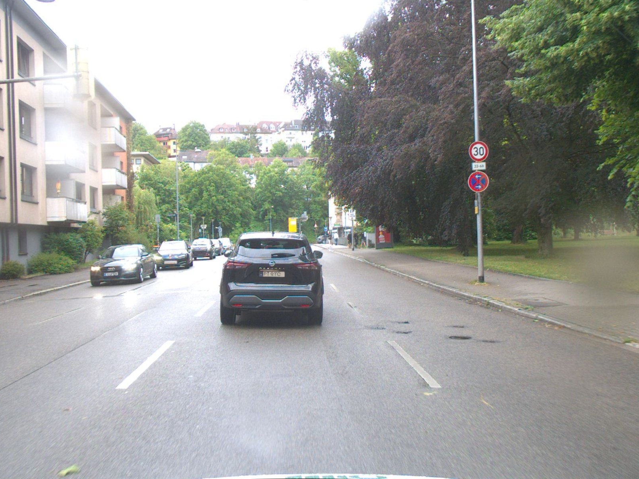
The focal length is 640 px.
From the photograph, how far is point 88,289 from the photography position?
22.3 m

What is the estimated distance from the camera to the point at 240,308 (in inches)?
411

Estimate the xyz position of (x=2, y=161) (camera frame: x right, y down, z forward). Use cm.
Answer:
(-1342, -314, 2699)

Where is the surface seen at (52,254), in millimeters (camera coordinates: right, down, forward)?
(-13374, 740, 31938)

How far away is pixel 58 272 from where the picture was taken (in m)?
31.0

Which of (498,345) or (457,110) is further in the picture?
(457,110)

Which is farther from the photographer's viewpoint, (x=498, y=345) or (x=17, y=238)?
(x=17, y=238)

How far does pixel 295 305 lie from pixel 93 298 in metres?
9.58

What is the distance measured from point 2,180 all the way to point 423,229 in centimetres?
3160

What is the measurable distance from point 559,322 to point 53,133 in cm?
3052

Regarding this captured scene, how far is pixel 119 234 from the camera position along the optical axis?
43.9m

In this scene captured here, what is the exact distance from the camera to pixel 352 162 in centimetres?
4014

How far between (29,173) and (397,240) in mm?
37171

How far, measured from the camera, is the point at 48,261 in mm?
30824

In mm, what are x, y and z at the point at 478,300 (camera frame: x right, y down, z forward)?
(3999, 1470, 16320)

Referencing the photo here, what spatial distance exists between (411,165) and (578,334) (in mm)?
23195

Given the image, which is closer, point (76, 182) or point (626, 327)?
point (626, 327)

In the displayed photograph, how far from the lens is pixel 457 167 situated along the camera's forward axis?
126 ft

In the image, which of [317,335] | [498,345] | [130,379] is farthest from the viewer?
[317,335]

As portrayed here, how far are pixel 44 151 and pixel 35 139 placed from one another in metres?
1.04

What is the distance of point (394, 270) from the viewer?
2881 centimetres

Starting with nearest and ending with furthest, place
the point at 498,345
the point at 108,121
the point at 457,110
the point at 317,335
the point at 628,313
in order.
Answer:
the point at 498,345
the point at 317,335
the point at 628,313
the point at 457,110
the point at 108,121

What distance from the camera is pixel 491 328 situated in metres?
11.1
